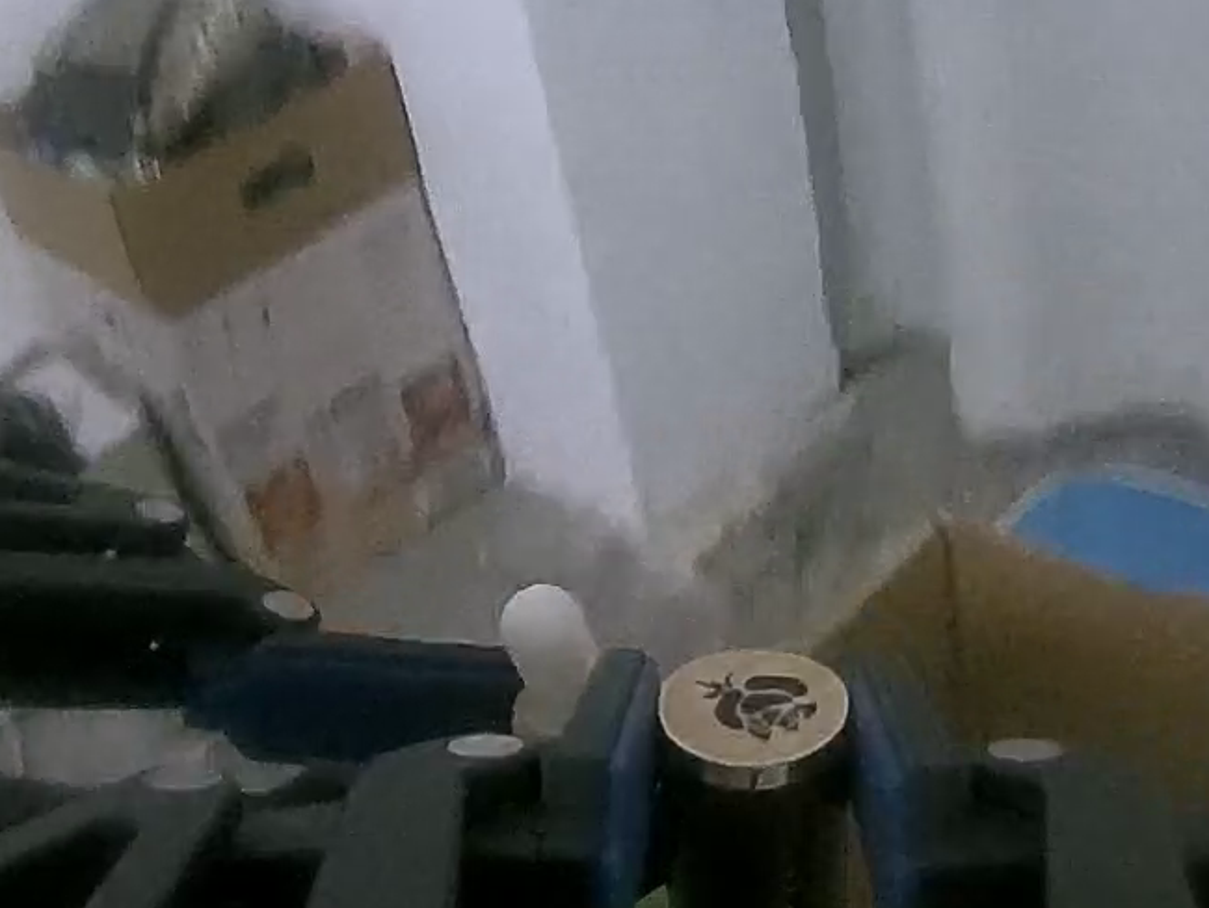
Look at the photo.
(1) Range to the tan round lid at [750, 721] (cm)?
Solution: About 11.6 centimetres.
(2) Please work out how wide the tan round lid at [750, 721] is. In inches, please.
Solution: About 0.6 inches.
